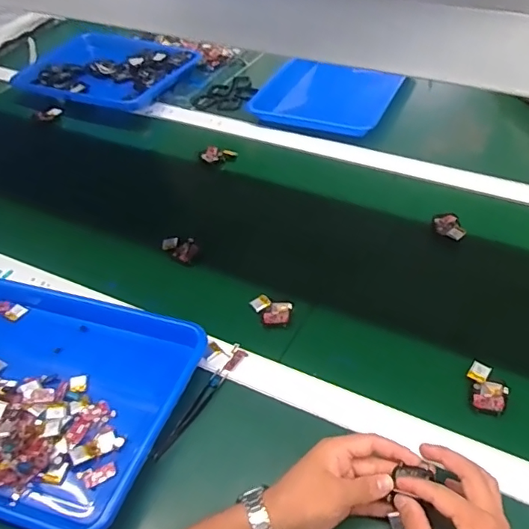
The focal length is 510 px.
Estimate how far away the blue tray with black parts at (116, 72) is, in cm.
109.9
